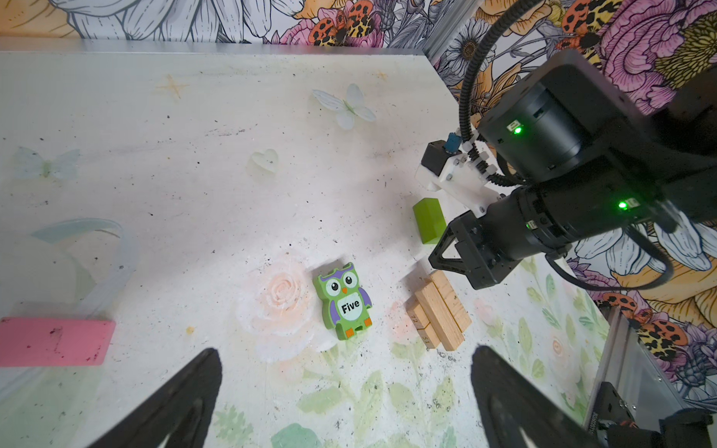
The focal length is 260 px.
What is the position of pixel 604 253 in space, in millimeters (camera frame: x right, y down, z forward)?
(542, 59, 598)

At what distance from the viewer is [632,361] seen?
1.808 feet

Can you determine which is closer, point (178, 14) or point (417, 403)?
point (417, 403)

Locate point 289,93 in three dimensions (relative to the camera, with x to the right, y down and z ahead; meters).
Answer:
(-0.106, -0.187, 0.388)

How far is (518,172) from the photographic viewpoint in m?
0.210

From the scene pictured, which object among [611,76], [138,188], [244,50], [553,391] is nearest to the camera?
[138,188]

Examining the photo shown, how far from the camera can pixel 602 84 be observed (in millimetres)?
167

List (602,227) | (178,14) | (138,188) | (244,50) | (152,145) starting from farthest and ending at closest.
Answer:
(244,50) → (178,14) → (152,145) → (138,188) → (602,227)

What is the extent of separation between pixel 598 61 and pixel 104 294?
807mm

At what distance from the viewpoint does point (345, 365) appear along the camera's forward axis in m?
0.280

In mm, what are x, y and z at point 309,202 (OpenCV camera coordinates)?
(-65, -26, 333)

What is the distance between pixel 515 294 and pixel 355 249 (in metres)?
0.307

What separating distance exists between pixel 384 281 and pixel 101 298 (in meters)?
0.281

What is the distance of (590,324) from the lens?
20.89 inches

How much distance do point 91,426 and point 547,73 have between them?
0.382m

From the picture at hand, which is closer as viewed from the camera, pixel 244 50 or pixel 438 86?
pixel 244 50

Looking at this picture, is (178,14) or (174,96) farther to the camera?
(178,14)

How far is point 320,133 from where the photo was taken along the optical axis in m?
0.387

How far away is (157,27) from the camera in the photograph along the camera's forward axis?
0.322 metres

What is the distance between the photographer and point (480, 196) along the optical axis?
0.277m

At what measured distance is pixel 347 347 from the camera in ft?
0.945

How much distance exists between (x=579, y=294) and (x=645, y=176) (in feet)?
1.636

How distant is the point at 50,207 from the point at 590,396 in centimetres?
74.0
